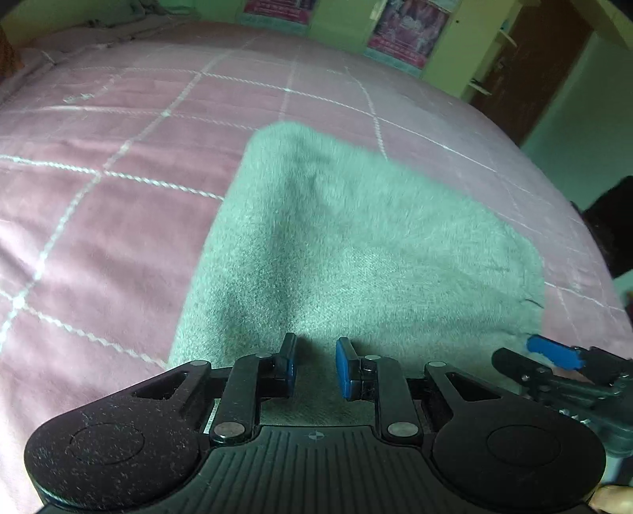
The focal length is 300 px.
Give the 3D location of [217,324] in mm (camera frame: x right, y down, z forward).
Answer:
(-50, 27, 144)

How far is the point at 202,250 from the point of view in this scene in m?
0.186

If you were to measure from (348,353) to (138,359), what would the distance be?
0.114 meters

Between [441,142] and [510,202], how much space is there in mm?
194

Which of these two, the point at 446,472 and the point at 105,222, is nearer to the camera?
the point at 446,472

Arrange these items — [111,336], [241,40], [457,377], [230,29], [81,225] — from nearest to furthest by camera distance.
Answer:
[457,377]
[111,336]
[81,225]
[241,40]
[230,29]

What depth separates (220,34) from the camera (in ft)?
2.365

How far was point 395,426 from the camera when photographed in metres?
0.063

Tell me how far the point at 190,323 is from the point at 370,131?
433 millimetres

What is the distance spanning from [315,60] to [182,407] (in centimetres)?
90.7

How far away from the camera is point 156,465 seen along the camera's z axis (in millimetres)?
44

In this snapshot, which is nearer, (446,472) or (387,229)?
(446,472)

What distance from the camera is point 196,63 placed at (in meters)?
0.461

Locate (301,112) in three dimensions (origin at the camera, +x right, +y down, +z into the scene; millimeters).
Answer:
(-22, -254, 418)

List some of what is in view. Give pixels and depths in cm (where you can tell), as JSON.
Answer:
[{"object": "grey-green pants", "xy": [356, 245], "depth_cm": 20.9}, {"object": "pink bedcover", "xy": [119, 178], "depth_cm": 21.4}, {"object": "brown door", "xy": [530, 63]}]

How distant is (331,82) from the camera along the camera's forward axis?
22.50 inches

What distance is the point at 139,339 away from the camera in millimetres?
145

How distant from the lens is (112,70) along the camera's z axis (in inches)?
14.67
